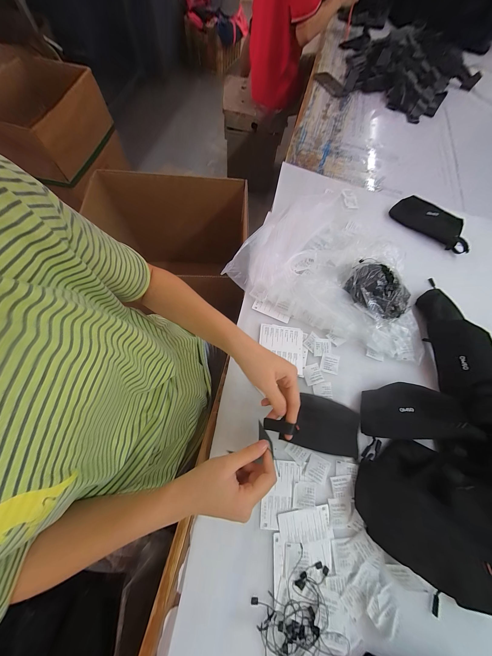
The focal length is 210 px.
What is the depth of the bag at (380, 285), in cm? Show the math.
Endpoints: (351, 271), (407, 308)
True span ≈ 15.4 cm
Span in the image = sqrt((407 - 351)^2 + (308 - 271)^2) = 67 px
Distance = focal length * true span / span in the image = 210 * 15.4 / 67 = 48.3 cm
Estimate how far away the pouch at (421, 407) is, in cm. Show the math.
Endpoints: (361, 431), (480, 431)
True span ≈ 22.9 cm
Span in the image = 480 - 361 = 119 px
Distance = focal length * true span / span in the image = 210 * 22.9 / 119 = 40.4 cm
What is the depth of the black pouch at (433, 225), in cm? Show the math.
Endpoints: (390, 208), (469, 250)
True span ≈ 25.6 cm
Span in the image = sqrt((469 - 390)^2 + (250 - 208)^2) = 89 px
Distance = focal length * true span / span in the image = 210 * 25.6 / 89 = 60.4 cm
